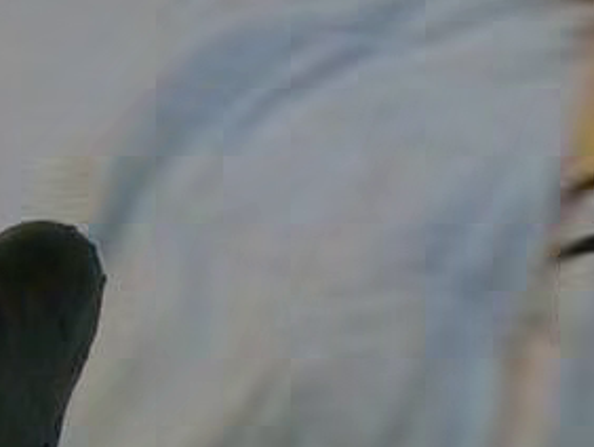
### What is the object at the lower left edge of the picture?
It appears to be a dark finger of the gripper with a rounded tip.

### Looking at this photo, what's the depth of the spot at pixel column 437, row 216? Use a full sentence.
From the viewpoint of this photo, the spot at pixel column 437, row 216 is 28.6 centimetres away.

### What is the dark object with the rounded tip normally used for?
It is normally used for grasping and holding items.

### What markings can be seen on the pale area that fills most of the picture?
The pale area shows blurred bluish-grey streaks, including a curved band near the top.

